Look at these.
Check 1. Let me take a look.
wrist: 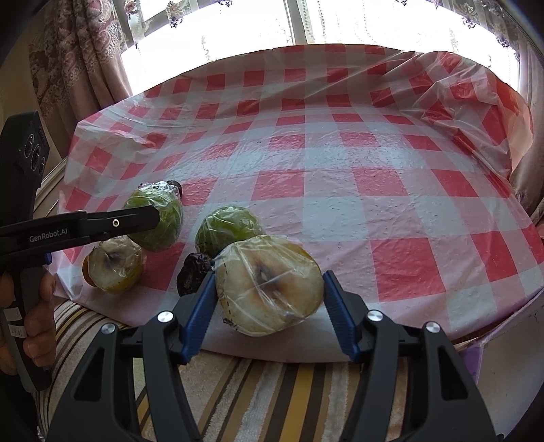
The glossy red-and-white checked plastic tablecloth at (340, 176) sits 223 mm from the camera.
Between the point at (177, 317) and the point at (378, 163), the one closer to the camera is the point at (177, 317).
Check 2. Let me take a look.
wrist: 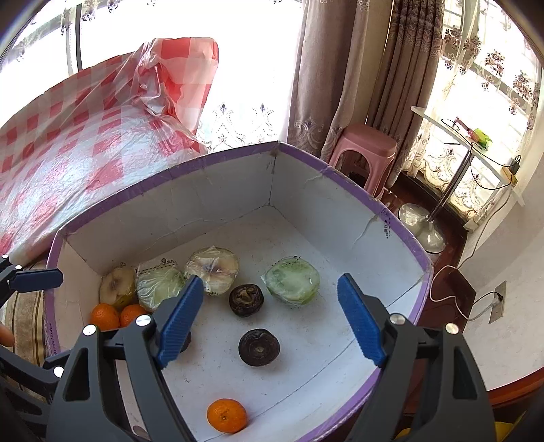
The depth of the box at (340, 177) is 223 mm.
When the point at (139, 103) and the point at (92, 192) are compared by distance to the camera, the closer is the point at (92, 192).
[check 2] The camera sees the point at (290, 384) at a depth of 171 mm.
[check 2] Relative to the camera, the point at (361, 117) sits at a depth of 1085 mm.
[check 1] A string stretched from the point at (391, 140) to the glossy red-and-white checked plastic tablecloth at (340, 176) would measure 142 mm.
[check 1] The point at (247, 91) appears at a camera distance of 476 mm.
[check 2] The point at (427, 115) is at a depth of 620 mm.
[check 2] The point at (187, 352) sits 184 mm from the camera.
